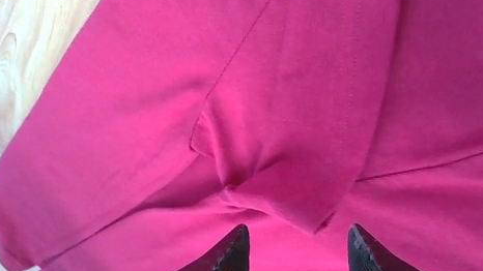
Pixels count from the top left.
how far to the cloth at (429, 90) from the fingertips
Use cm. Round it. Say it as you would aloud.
eight centimetres

